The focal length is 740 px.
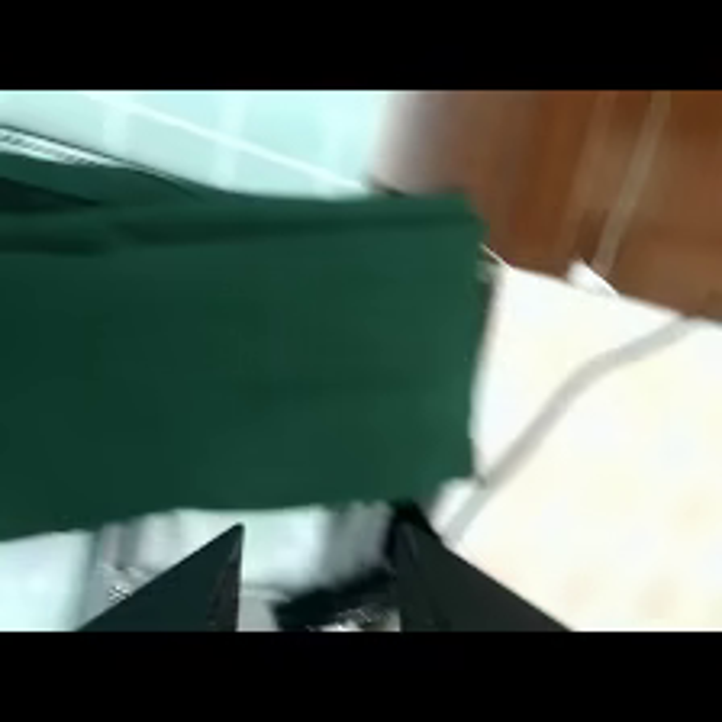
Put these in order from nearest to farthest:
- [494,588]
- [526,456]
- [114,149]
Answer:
[494,588], [114,149], [526,456]

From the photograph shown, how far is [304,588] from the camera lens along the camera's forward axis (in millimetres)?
381

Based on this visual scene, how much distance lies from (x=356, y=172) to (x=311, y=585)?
20.6cm

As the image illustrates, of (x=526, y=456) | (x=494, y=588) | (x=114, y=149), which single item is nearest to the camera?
(x=494, y=588)

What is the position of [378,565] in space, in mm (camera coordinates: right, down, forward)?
(35, 87, 390)

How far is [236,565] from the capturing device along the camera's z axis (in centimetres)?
18.0

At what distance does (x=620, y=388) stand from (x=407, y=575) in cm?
31.8

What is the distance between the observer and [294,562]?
37.7 cm

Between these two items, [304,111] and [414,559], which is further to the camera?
[304,111]

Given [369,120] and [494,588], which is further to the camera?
[369,120]

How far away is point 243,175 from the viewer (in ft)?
1.08

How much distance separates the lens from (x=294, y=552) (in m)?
0.38

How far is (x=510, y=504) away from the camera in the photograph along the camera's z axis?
0.44 m

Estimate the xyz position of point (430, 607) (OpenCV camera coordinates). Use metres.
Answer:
(0.026, 0.045, 0.162)

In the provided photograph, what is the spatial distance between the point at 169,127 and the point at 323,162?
0.07 meters

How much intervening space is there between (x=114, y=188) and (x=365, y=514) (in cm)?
19.9

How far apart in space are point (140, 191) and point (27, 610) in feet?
0.65

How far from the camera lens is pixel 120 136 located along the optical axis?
0.31 m

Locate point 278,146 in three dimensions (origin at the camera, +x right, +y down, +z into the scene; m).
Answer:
(-0.016, -0.115, 0.333)

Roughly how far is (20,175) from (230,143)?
0.09 m

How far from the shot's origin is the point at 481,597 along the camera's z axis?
14.6cm

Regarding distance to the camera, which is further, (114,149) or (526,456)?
(526,456)

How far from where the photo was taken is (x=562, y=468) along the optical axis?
447 mm
